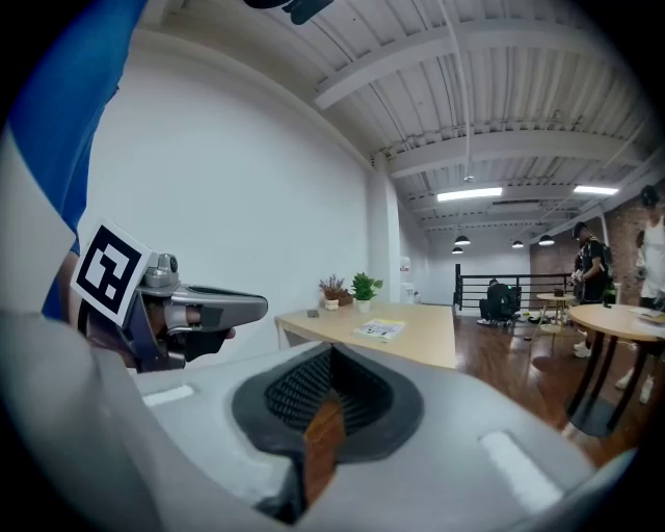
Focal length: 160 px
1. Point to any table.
(426,341)
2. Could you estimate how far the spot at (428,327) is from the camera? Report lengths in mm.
Around 721 mm.
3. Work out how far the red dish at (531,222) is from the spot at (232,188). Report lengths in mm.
This photo doesn't show any red dish.
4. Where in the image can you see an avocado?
I can't tell, because I don't see any avocado.
